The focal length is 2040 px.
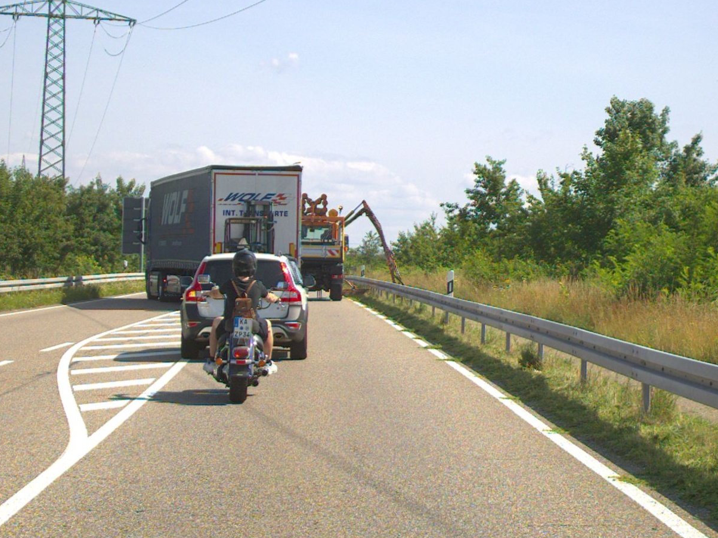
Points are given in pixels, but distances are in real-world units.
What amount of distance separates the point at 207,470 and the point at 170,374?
10787 mm

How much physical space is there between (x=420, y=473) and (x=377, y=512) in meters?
2.28

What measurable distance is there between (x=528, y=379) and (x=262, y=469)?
33.8ft

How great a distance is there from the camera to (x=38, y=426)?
1767 cm

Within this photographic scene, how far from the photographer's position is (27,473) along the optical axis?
13959 millimetres

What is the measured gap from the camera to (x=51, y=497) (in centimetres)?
1257

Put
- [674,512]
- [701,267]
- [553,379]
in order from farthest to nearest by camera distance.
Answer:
[701,267] > [553,379] > [674,512]

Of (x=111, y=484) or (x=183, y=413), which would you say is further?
(x=183, y=413)

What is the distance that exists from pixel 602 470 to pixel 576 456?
3.36ft

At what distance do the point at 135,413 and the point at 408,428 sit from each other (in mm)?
2749

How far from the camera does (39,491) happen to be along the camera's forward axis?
12.9 metres

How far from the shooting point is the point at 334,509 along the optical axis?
12100 mm

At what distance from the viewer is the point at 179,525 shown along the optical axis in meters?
11.3

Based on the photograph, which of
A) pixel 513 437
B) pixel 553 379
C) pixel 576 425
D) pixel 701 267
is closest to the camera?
pixel 513 437

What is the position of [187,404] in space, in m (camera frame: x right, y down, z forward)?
(-1.70, 1.34, 20.27)

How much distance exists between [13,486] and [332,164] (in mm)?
44023

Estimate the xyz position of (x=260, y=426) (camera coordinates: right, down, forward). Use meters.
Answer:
(-0.86, 1.39, 18.07)

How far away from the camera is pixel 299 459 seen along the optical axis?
15025 millimetres

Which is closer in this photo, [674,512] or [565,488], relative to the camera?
[674,512]

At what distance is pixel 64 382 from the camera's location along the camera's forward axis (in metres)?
23.6

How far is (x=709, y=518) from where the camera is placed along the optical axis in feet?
38.9

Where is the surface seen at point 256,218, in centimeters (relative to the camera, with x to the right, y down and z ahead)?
(-283, -139, 5661)

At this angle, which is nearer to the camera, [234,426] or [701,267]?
[234,426]
